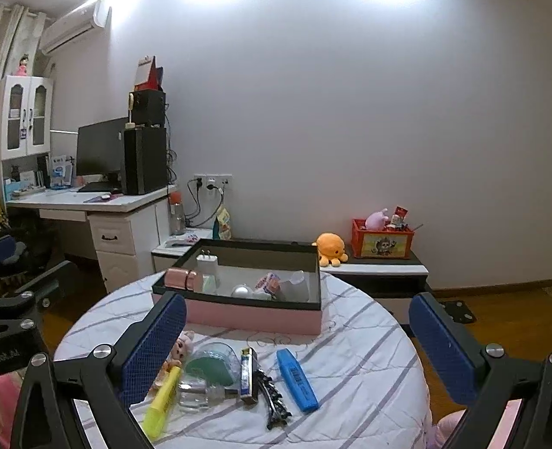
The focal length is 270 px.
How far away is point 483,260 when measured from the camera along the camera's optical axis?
1.486 m

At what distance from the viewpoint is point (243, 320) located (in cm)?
38.9

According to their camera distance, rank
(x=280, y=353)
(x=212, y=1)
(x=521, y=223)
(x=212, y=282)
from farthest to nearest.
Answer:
1. (x=521, y=223)
2. (x=212, y=1)
3. (x=212, y=282)
4. (x=280, y=353)

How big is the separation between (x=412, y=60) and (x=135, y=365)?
1.748 meters

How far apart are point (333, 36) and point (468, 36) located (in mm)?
958

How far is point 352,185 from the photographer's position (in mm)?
1478

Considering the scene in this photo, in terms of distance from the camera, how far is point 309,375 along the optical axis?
29.8 centimetres

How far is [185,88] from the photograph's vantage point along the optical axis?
1432 millimetres

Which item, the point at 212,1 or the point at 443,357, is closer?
the point at 443,357

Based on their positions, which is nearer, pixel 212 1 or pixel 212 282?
pixel 212 282

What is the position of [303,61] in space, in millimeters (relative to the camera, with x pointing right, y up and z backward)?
(144, 925, -1310)

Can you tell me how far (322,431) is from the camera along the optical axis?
215 mm

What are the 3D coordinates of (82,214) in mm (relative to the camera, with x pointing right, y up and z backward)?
(-1036, 46, -1147)

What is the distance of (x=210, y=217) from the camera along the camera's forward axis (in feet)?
5.321

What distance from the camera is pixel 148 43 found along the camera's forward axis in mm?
1367

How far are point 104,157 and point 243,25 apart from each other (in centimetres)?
120.5

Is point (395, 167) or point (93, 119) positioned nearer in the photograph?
point (395, 167)

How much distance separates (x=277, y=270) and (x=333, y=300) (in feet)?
0.528

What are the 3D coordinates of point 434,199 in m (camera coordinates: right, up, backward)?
(0.970, 0.149, -1.431)

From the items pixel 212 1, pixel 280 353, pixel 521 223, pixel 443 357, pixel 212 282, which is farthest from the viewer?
pixel 521 223

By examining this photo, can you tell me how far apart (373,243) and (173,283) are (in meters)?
1.157

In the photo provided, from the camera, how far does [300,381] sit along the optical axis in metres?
0.278

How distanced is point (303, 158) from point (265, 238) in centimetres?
53.2
